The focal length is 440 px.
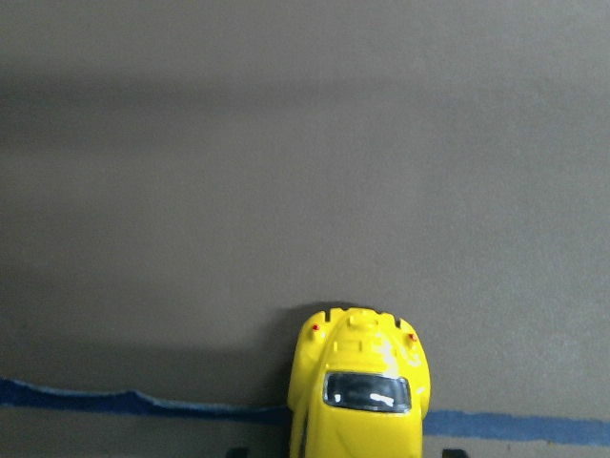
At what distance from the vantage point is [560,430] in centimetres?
16.6

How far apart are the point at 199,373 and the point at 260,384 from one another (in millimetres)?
23

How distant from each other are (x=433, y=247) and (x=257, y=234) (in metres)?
0.067

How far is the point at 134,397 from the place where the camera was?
0.164 metres

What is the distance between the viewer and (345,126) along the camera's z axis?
0.551ft

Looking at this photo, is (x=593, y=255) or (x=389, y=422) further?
(x=593, y=255)

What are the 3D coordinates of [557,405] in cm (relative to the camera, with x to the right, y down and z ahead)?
(9.5, 6.7, 16.6)

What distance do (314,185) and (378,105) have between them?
3.9 centimetres

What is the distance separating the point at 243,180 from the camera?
0.548 ft

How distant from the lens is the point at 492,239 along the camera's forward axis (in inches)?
6.59

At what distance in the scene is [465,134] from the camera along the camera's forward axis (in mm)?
168

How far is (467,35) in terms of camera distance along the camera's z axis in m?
0.169

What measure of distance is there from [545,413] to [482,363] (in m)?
0.031

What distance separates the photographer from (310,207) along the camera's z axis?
167mm

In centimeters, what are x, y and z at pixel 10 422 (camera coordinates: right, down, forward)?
(-11.0, 7.3, 16.3)

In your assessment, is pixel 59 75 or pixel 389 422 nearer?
pixel 389 422

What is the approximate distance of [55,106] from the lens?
0.167 m

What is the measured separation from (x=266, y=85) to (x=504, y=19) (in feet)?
0.313

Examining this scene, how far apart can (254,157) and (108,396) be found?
105 mm

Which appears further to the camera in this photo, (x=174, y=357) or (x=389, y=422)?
(x=174, y=357)

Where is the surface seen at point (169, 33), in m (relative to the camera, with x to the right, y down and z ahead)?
(-0.052, -0.074, 0.168)
